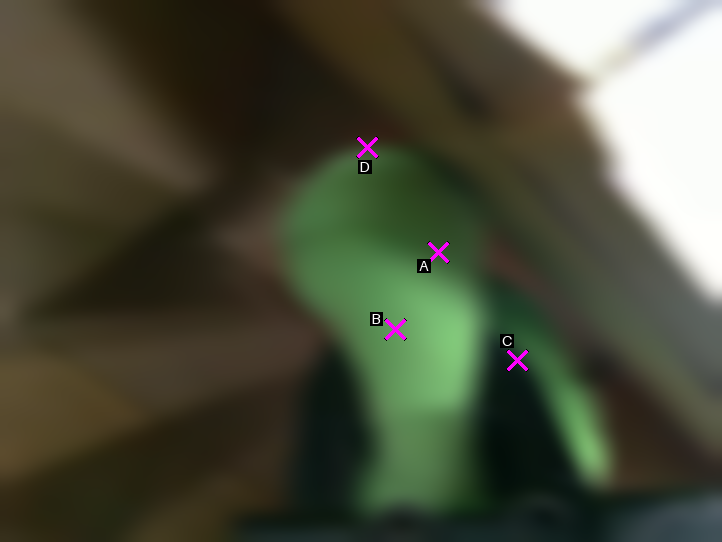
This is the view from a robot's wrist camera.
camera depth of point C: 71 mm.
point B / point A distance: 15 mm.
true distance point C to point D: 47 mm.
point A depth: 69 mm.
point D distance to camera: 84 mm.
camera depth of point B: 62 mm.
